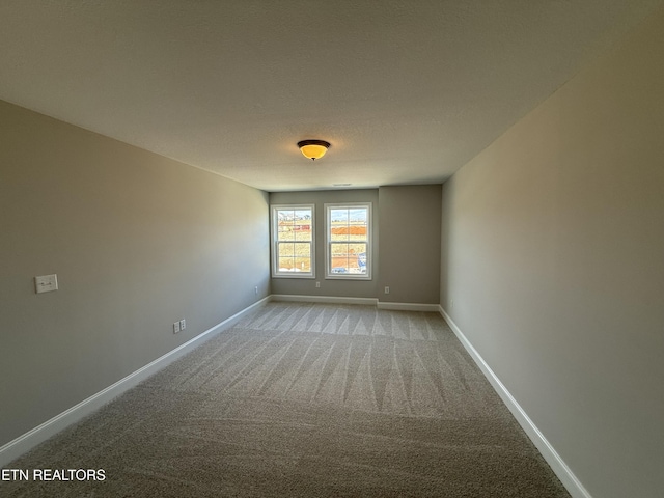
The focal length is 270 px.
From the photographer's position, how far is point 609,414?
1257 millimetres

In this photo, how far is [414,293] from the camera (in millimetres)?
5008

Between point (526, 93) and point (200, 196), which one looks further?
point (200, 196)

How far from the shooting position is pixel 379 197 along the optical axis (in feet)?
16.5

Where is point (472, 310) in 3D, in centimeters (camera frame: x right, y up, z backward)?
(167, -73, -315)

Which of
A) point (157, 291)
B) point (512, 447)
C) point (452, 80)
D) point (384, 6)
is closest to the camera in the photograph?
point (384, 6)

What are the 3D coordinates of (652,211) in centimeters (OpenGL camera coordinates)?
(128, 15, -106)

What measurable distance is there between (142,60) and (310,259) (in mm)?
4526

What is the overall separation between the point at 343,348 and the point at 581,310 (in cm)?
248

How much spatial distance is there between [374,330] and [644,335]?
3.12 metres

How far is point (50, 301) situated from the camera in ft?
6.38

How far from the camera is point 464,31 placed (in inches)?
44.4

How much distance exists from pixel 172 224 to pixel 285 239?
282cm

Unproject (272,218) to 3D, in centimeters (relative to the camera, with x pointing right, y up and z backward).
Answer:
(-128, 66, -569)

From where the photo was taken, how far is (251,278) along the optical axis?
493 cm

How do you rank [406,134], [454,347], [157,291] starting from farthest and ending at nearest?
1. [454,347]
2. [157,291]
3. [406,134]

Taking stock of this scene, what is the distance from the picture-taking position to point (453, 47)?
4.00 ft

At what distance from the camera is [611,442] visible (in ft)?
4.08

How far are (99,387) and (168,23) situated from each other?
277cm

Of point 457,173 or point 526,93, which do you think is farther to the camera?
point 457,173

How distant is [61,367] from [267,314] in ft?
9.51

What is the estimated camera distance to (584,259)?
1.42 meters

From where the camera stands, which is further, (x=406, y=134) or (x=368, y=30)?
(x=406, y=134)
